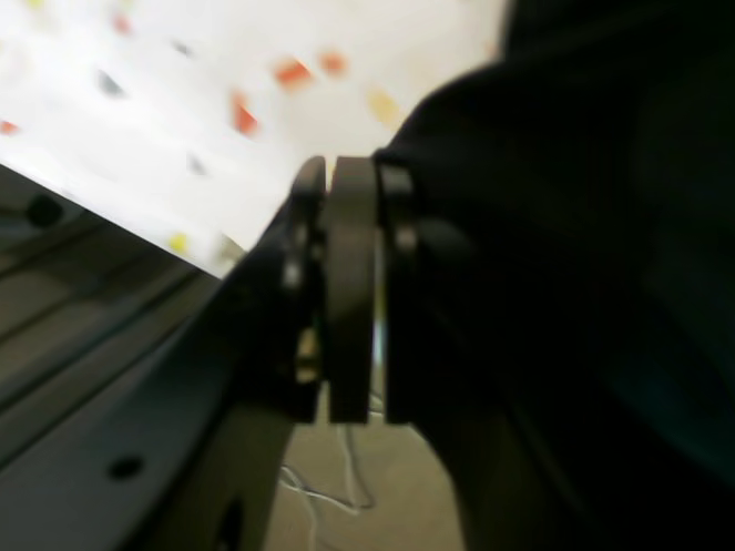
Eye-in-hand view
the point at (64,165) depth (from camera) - 18.4cm
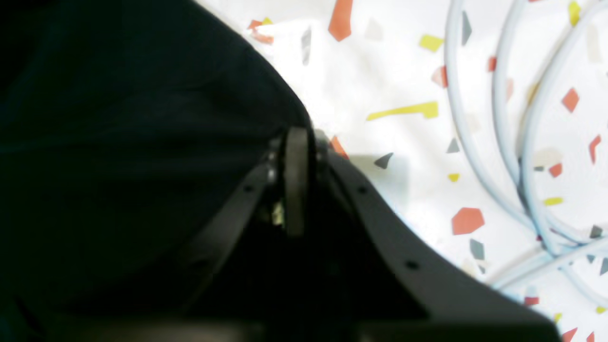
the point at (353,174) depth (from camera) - 9.0cm
